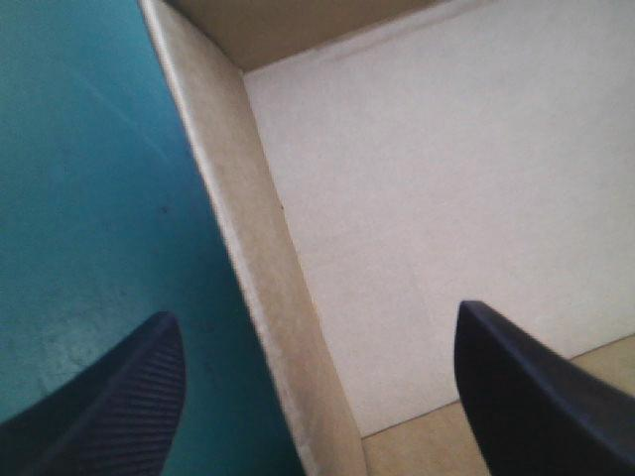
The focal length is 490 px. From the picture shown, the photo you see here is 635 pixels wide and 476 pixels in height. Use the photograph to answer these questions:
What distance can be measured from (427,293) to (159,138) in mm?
151

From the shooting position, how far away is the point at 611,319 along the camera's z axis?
0.808 feet

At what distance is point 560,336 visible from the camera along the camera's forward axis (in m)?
0.246

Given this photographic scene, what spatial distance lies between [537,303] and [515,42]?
5.06 inches

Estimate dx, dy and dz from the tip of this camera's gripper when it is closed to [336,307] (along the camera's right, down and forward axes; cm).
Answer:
(1.0, 1.5, 12.0)

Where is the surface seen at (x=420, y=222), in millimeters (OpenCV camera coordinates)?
(52, 4, 240)

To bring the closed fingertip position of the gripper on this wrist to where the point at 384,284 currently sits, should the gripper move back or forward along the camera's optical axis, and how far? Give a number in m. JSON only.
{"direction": "forward", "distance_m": 0.121}

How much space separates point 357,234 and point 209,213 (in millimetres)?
73

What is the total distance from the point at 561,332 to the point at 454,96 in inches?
5.05

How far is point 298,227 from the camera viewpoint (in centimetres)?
23.8

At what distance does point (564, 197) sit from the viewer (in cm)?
24.3

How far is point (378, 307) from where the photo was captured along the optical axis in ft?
0.791

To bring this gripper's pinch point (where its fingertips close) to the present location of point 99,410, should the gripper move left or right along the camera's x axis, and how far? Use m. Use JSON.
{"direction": "left", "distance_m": 0.035}

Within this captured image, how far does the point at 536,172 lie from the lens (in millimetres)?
242

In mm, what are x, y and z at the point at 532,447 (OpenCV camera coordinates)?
(37, 39, 83)

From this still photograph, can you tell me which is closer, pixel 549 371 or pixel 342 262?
pixel 549 371

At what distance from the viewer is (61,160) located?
0.236 m

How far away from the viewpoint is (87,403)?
0.079 m

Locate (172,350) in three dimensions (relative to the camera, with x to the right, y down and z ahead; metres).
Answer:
(-0.031, 0.030, 0.109)

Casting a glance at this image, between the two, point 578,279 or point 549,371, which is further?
point 578,279

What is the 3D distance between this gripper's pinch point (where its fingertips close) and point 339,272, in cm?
12.0

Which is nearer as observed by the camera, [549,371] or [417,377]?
[549,371]

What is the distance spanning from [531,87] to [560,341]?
4.96 inches

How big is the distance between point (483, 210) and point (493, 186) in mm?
13

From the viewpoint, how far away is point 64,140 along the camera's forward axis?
0.772 ft
